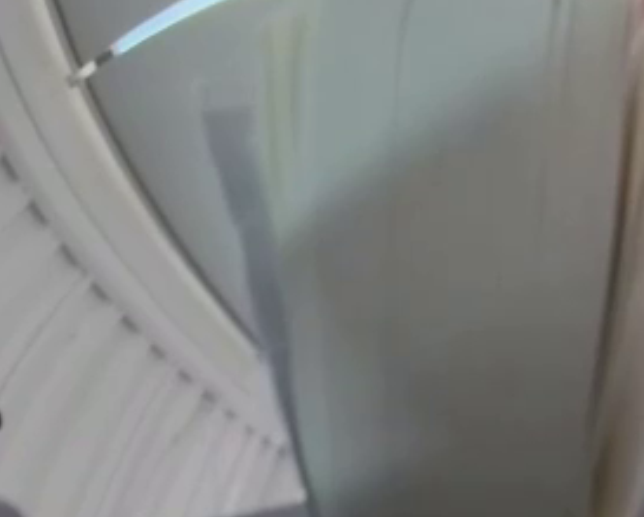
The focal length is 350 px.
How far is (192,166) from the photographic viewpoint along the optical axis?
1391 mm

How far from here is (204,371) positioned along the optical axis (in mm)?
2123

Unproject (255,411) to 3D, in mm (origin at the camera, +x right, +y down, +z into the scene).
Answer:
(-491, 991, 2402)

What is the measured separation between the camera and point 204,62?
1067 millimetres

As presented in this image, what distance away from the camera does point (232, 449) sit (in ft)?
7.96

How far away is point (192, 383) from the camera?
2236 mm

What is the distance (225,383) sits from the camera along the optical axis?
2199mm

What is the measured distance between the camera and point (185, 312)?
1.94 m

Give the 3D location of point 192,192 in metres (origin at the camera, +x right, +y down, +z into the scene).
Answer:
(-0.508, -0.253, 1.495)

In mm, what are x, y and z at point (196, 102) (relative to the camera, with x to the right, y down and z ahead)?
(-415, -480, 1184)

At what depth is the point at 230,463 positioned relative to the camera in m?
2.40

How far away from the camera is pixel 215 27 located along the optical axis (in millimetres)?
973
